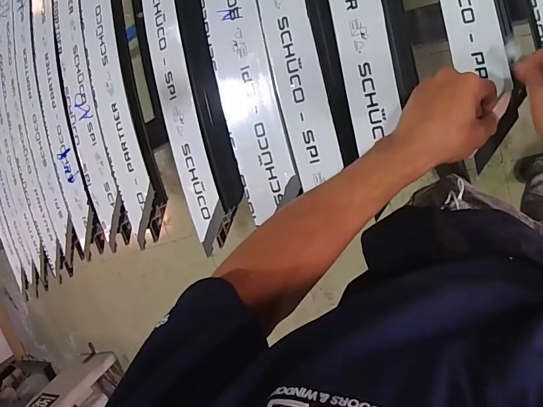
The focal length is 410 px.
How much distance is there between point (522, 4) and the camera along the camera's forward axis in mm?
396

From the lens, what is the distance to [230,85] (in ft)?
1.762

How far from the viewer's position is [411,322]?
0.253m

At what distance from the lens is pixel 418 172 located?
0.350 metres

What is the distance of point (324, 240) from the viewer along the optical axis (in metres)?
0.364

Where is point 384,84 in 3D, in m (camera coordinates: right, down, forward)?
(0.126, -0.142, 0.451)

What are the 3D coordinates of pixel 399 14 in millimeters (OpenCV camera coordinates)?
(144, -244, 461)

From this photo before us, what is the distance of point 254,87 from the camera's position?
1.704ft

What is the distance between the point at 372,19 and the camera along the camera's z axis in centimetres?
43.7

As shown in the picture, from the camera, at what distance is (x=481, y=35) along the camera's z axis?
1.268ft

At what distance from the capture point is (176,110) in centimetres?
58.4

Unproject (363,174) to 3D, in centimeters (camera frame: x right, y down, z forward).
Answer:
(8.4, -2.7, 36.6)
